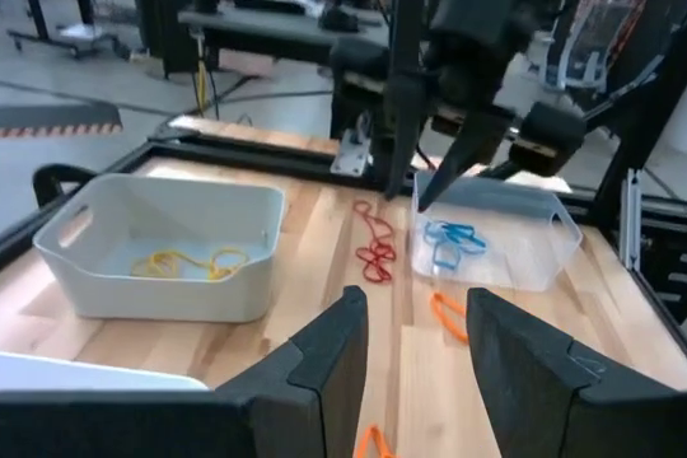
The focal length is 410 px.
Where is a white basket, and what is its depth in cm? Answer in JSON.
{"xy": [132, 215], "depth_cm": 45.5}
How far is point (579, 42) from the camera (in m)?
3.488
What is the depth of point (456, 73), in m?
0.281
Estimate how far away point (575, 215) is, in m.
0.670
